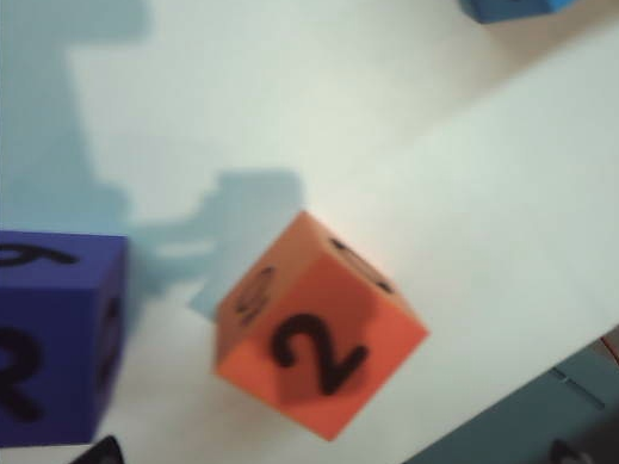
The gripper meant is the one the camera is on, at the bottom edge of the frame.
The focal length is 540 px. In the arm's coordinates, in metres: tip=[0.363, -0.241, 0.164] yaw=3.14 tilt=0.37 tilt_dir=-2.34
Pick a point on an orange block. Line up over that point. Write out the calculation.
Orange block: at (319, 328)
Where the gripper would land: (291, 304)
Gap right in the picture ≈ 0.009 m
Gap up in the picture ≈ -0.009 m
Picture right, in the arm's axes = (cos(yaw), sin(yaw)) = (cos(3.14), sin(3.14)) = (-1.000, 0.002)
Picture up, in the arm's axes = (-sin(yaw), cos(yaw)) = (-0.002, -1.000)
Move = gap right × picture right + gap up × picture up = 0.009 × (-1.000, 0.002) + (-0.009) × (-0.002, -1.000) = (-0.009, 0.009) m
Goal = tip + move = (0.363, -0.241) + (-0.009, 0.009) = (0.354, -0.232) m
Length of the move = √((-0.009)² + 0.009²) = 0.013 m
Lined up to begin with (within 0.02 m)? 0.013 < 0.02, so yes
